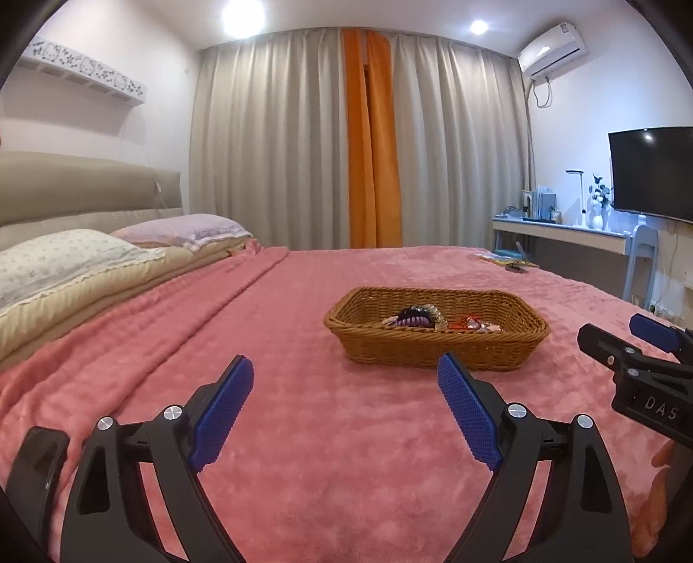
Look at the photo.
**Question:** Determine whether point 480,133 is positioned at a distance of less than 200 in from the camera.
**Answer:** Yes

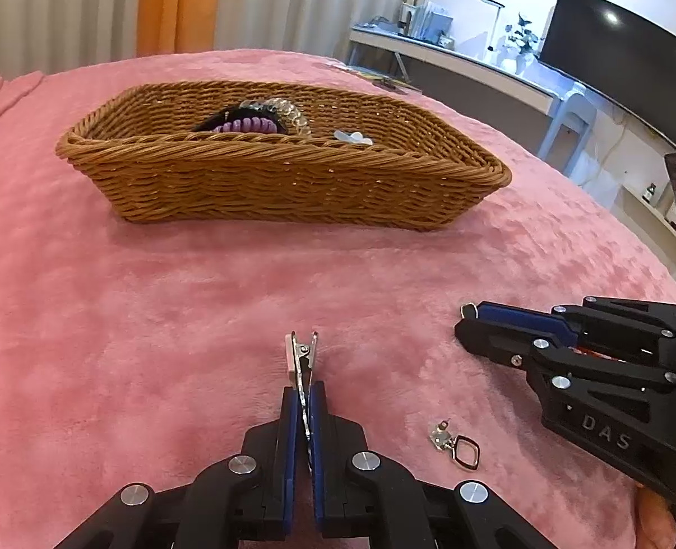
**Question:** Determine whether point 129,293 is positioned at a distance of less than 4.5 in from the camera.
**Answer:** No

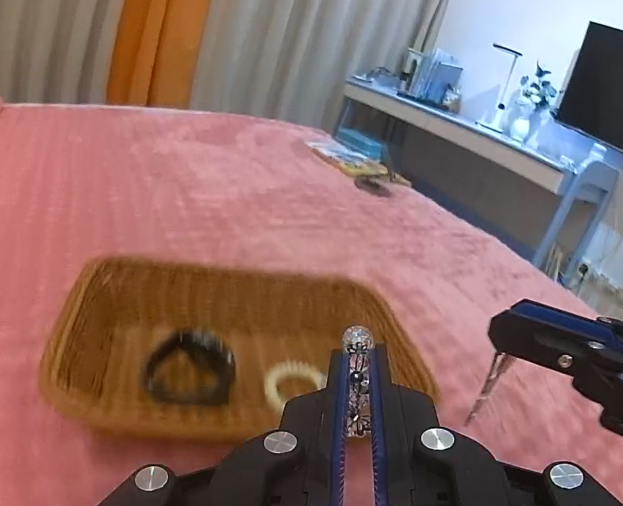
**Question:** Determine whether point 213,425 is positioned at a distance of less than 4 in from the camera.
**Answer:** No

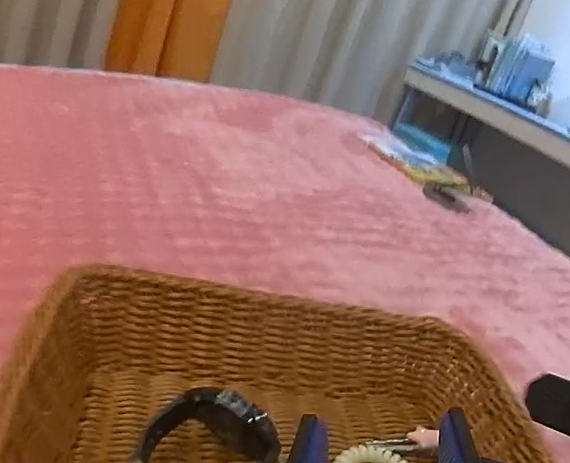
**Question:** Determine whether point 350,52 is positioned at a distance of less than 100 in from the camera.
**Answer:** Yes

